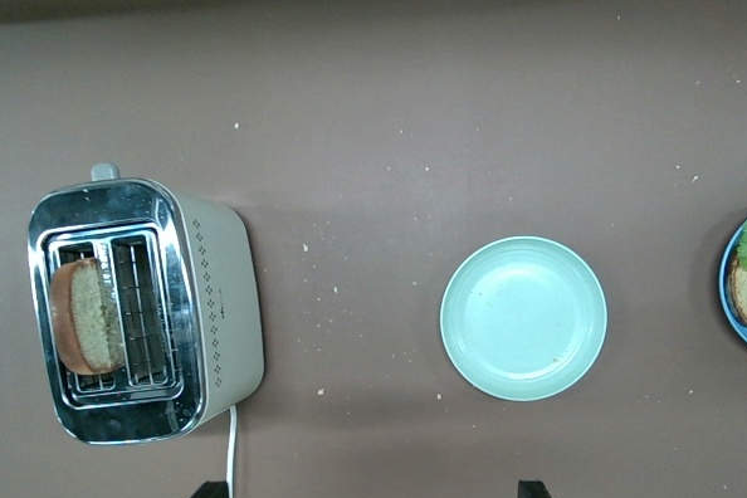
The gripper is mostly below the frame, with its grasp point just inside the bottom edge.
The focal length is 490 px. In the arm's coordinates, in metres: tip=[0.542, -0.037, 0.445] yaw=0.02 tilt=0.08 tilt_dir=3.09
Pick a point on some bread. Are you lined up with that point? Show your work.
Bread: pixel (82, 304)
Where the gripper would land: (426, 326)
Offset right in the image ≈ -0.290 m
Offset up in the image ≈ 0.049 m
Image right, in the arm's axes = (cos(yaw), sin(yaw)) = (cos(0.02), sin(0.02)) = (1.000, 0.020)
Image up, in the arm's axes = (-sin(yaw), cos(yaw)) = (-0.020, 1.000)
Move = offset right × image right + offset up × image up = -0.290 × (1.000, 0.020) + 0.049 × (-0.020, 1.000) = (-0.291, 0.043) m
New position = tip + move = (0.542, -0.037) + (-0.291, 0.043) = (0.251, 0.006) m
Distance to move = √((-0.291)² + 0.043²) = 0.294 m
Lined up (within 0.02 m)? 0.294 ≥ 0.02, so no
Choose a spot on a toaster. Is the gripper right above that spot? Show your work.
Toaster: pixel (171, 252)
Where the gripper would land: (426, 326)
Offset right in the image ≈ -0.223 m
Offset up in the image ≈ 0.093 m
Image right, in the arm's axes = (cos(yaw), sin(yaw)) = (cos(0.02), sin(0.02)) = (1.000, 0.020)
Image up, in the arm's axes = (-sin(yaw), cos(yaw)) = (-0.020, 1.000)
Move = offset right × image right + offset up × image up = -0.223 × (1.000, 0.020) + 0.093 × (-0.020, 1.000) = (-0.225, 0.089) m
New position = tip + move = (0.542, -0.037) + (-0.225, 0.089) = (0.317, 0.052) m
Distance to move = √((-0.225)² + 0.089²) = 0.242 m
Lined up (within 0.02 m)? 0.242 ≥ 0.02, so no
